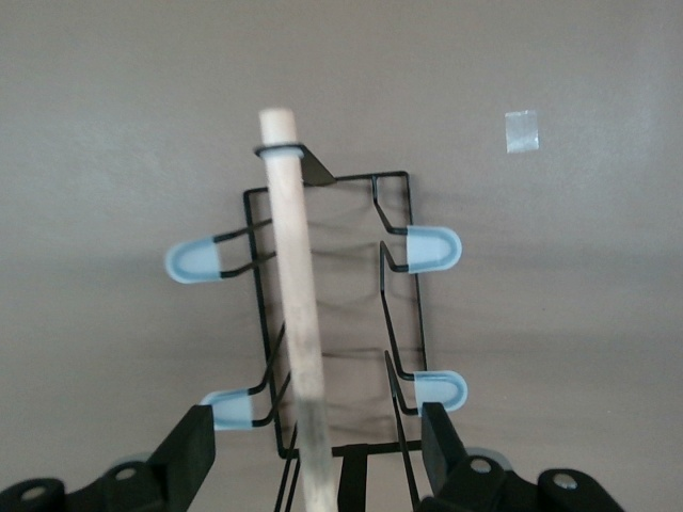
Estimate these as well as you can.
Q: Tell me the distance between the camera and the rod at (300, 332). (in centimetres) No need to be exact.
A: Its depth is about 16 cm.
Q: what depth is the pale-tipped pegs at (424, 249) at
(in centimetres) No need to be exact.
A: I'd estimate 19 cm.
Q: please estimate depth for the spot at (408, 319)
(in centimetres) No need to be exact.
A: Somewhere near 34 cm.
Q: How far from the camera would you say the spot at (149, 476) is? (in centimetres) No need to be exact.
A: 11 cm or so.
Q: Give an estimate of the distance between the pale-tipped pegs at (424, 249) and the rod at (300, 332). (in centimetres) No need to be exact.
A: ~7 cm
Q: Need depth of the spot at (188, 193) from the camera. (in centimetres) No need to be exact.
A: Somewhere near 34 cm.
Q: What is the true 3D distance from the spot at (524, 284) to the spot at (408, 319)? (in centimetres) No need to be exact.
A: Just about 10 cm.
